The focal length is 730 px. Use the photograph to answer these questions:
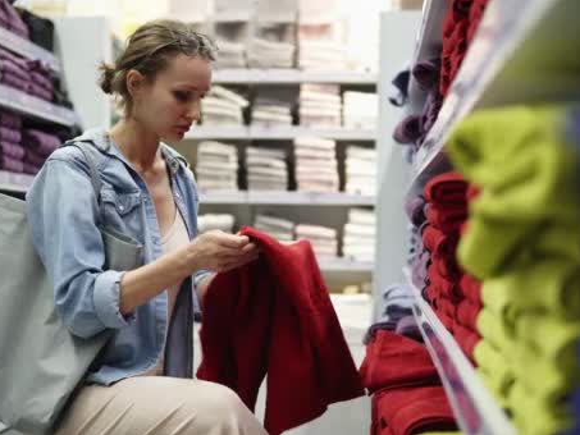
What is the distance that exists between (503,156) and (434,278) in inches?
38.8

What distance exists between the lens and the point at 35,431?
5.44ft

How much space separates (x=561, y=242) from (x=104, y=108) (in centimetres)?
367

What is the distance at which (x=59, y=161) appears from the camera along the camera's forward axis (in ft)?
5.58

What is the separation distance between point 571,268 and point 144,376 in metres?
1.26

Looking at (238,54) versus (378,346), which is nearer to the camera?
(378,346)

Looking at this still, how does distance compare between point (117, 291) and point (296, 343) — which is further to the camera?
point (296, 343)

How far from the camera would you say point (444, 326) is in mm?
1407

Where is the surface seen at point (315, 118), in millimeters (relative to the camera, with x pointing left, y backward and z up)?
(-158, -4526, 612)

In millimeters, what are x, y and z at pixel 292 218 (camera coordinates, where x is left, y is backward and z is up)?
(-17, -5001, -4)

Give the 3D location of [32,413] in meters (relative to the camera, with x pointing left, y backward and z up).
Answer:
(0.58, -1.64, -0.44)

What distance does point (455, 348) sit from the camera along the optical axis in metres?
1.20

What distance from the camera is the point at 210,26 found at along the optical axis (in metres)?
4.68

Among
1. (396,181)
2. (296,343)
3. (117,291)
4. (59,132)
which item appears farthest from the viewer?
(59,132)

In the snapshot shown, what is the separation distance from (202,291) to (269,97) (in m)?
3.16

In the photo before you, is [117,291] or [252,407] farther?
[252,407]

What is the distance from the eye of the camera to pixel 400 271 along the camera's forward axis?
331 cm

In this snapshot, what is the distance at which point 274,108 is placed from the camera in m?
4.61

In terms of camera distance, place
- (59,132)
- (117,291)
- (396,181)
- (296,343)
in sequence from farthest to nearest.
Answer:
(59,132), (396,181), (296,343), (117,291)

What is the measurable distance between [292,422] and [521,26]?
1466 millimetres

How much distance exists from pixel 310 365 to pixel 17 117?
236cm

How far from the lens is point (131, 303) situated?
1.62 meters

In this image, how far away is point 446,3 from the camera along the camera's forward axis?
194 centimetres
